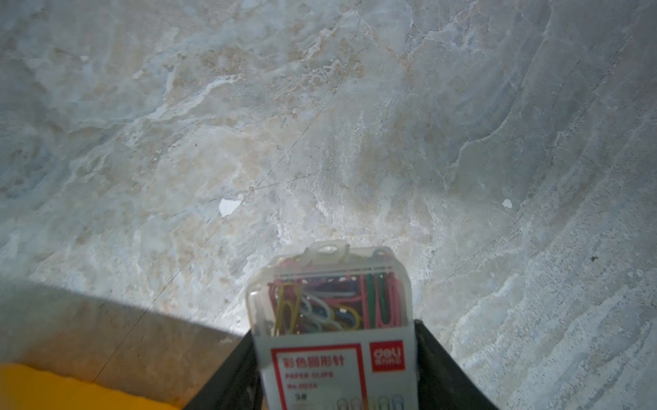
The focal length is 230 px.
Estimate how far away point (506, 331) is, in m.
0.20
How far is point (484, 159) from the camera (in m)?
0.20
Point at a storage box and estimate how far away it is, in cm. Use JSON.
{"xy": [320, 365], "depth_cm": 7.5}
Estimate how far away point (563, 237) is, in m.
0.20
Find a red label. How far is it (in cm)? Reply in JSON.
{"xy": [386, 352], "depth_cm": 7.4}
